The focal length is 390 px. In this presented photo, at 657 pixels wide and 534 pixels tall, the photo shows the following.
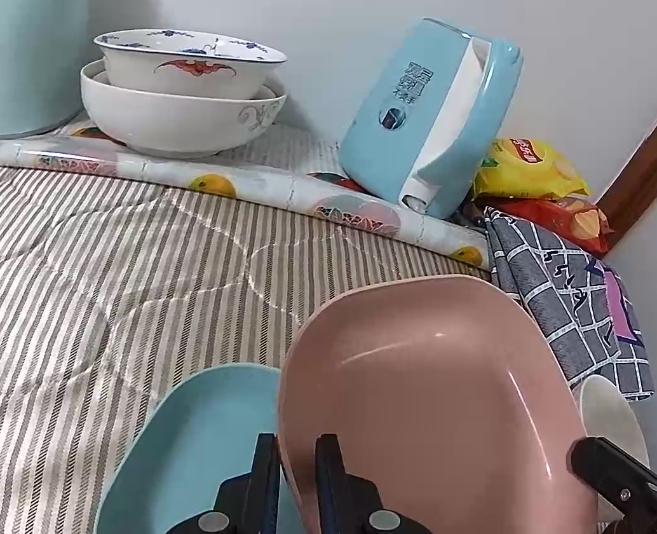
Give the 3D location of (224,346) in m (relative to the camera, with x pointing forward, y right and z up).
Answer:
(0.221, -0.061, -0.046)

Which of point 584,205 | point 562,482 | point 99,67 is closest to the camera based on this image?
point 562,482

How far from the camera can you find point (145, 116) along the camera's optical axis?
25.8 centimetres

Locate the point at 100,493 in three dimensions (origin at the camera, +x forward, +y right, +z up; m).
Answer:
(0.137, -0.107, -0.102)

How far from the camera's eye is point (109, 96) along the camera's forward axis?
0.803ft

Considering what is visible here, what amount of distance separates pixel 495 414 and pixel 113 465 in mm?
187

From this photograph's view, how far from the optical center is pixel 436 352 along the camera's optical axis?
17.3 centimetres

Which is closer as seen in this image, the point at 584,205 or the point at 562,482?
the point at 562,482

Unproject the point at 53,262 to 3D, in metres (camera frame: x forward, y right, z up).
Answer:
(0.215, -0.182, 0.012)

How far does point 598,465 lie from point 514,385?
0.199 ft

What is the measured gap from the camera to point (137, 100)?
0.807 ft

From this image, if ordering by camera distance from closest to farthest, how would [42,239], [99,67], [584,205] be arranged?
[42,239]
[99,67]
[584,205]

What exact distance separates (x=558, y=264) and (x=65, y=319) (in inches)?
17.25

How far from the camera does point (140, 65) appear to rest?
0.811ft

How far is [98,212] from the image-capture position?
0.851 feet

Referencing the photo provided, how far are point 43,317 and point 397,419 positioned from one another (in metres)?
0.20

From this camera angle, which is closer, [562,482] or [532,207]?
[562,482]

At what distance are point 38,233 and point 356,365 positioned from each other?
24.0cm

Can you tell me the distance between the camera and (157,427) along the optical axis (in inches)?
5.74

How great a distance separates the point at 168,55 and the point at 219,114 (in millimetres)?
63

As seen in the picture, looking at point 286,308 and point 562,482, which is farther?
point 286,308

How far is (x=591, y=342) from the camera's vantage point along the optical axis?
0.35 metres

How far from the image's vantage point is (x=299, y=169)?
397 millimetres
